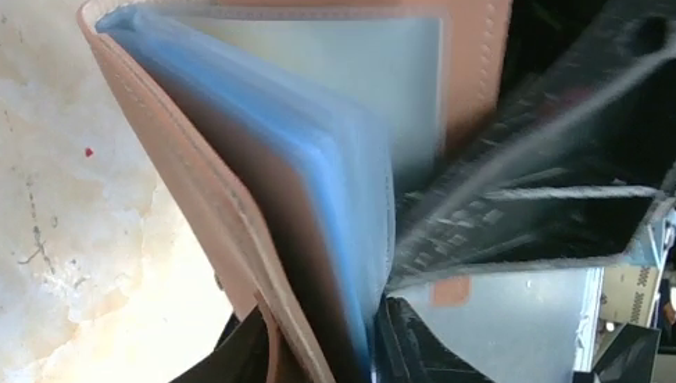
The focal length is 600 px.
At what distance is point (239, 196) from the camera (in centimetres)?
9.7

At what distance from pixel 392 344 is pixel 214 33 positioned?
6.8 cm

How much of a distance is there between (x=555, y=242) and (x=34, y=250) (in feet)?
0.557

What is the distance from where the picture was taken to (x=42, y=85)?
0.213 metres

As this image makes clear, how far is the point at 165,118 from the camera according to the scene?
0.327 ft

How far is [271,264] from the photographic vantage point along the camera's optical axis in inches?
4.04

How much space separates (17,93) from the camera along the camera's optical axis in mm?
206

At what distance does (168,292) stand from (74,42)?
104mm

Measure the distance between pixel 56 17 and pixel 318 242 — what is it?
6.65 inches

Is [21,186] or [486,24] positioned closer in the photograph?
[486,24]

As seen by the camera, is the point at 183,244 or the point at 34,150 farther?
the point at 183,244

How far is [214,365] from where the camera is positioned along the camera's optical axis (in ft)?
0.328

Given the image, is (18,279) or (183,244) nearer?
(18,279)

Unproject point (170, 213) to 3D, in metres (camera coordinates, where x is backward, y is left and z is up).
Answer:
(-0.255, 0.071, -0.009)

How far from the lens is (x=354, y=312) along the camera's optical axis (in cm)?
11.2

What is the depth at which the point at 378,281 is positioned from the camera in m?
0.125

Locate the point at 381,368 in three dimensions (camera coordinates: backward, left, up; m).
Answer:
(-0.120, -0.009, -0.036)

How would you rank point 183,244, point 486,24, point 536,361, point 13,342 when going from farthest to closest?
point 536,361, point 183,244, point 13,342, point 486,24

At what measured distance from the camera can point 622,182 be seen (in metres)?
0.157

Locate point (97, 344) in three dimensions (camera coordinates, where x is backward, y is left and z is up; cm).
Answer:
(-22.1, 9.0, -5.8)

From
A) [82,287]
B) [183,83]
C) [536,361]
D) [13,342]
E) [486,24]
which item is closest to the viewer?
[183,83]

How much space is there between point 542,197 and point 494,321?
0.400 metres

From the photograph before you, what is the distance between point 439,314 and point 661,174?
0.999 feet
